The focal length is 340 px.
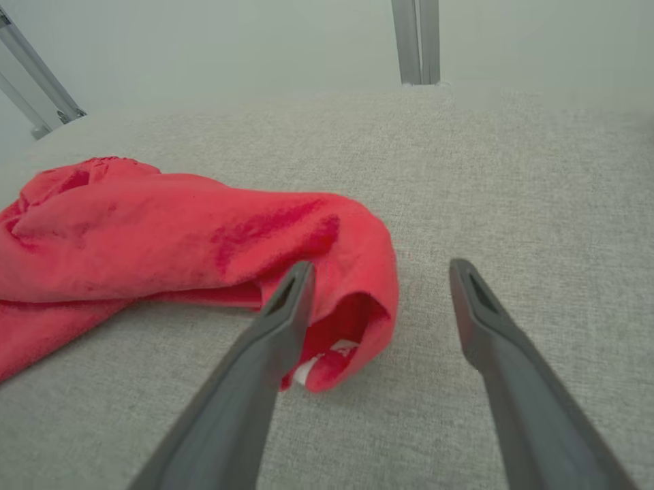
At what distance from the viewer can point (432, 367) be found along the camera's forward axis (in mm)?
145

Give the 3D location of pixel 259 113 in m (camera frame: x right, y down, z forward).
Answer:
(-0.070, -0.139, 0.366)

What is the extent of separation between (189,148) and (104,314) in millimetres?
190

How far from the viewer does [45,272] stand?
18.8cm

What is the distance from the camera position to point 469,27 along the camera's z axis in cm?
52.0

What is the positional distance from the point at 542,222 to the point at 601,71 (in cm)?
51.8

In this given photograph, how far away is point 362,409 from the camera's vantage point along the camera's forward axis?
144mm

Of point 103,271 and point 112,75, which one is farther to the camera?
point 112,75

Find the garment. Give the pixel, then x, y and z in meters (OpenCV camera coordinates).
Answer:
[158,239], at (-0.075, -0.003, 0.160)

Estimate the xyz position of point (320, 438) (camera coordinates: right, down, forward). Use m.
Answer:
(-0.003, 0.082, 0.143)

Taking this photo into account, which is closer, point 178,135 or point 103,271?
point 103,271

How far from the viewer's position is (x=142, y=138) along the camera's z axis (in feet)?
1.30

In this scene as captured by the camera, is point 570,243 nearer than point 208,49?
Yes

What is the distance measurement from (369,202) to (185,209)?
0.11m

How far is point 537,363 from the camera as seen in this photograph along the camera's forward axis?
0.216 ft

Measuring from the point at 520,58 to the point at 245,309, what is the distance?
0.60 m

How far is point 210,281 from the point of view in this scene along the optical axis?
0.16 meters

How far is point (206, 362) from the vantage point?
18.0 centimetres
